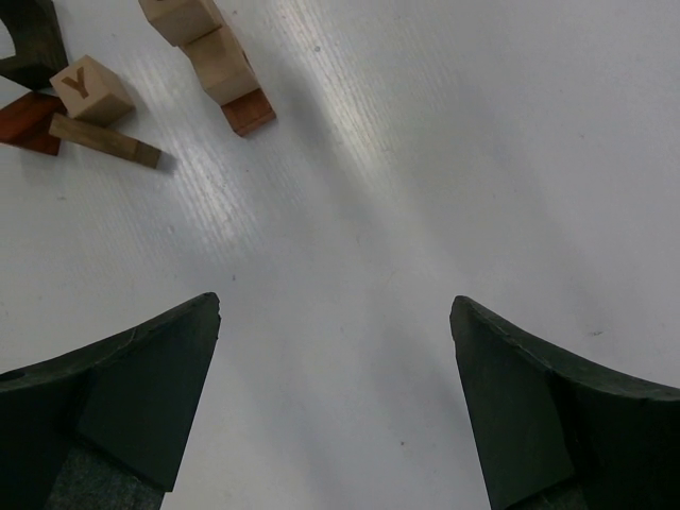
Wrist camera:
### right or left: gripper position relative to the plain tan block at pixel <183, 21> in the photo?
Right.

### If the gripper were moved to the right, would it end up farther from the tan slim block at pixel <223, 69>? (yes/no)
Yes.

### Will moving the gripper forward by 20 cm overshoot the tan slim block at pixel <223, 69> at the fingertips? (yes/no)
Yes.

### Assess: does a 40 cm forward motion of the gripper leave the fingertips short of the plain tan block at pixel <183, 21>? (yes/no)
No.

